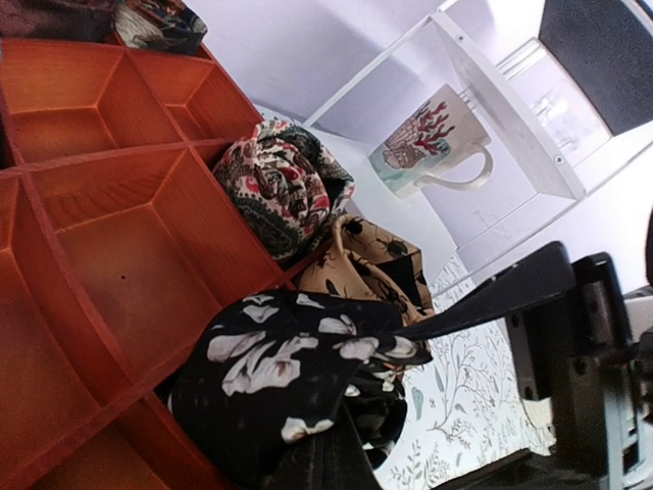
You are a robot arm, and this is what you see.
How far is point (491, 331) from me, looking through this camera?
22.4 inches

From where this photo was taken, how far away is point (296, 63)?
15.5 inches

Quick one: depth of point (392, 25)?
15.8 inches

Check: point (359, 384) nearer than 2.8 inches to camera?
no

